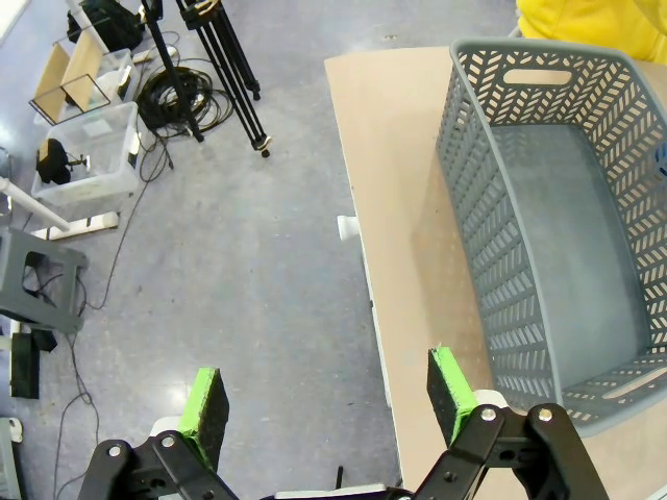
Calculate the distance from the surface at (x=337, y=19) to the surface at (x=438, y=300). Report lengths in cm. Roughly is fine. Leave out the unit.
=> 178
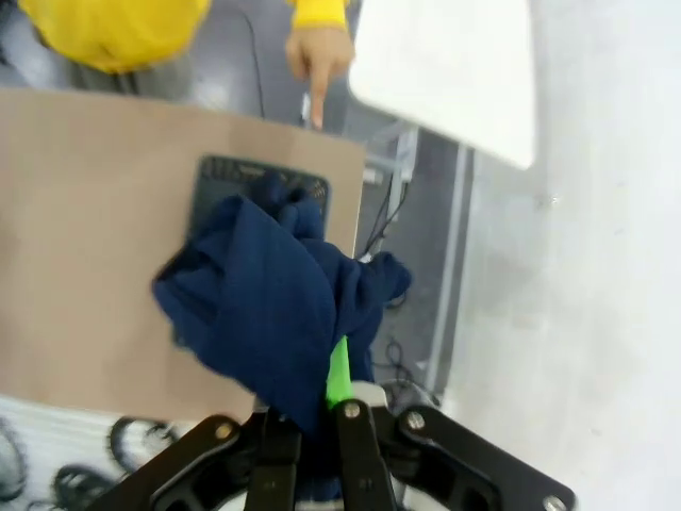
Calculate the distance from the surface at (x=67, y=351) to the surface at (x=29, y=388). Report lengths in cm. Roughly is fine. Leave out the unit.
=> 12
